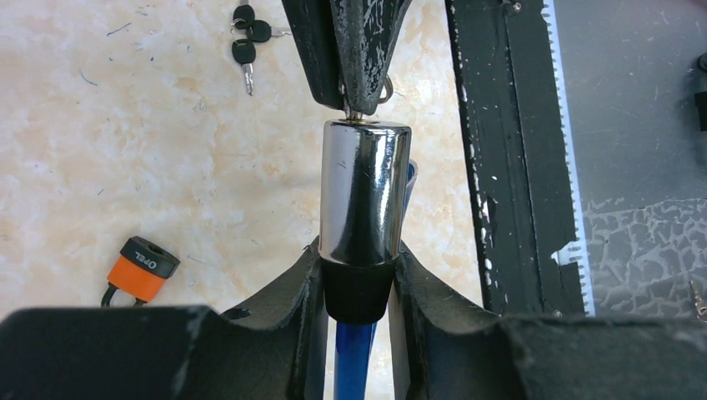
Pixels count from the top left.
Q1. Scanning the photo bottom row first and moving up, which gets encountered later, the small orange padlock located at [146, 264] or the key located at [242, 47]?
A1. the key

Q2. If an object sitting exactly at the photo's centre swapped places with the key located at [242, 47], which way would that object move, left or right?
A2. left

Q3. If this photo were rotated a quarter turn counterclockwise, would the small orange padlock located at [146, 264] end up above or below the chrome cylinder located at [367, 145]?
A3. below

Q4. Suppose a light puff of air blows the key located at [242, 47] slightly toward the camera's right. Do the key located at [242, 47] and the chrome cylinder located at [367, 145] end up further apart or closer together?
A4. closer together

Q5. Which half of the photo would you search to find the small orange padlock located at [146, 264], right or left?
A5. left

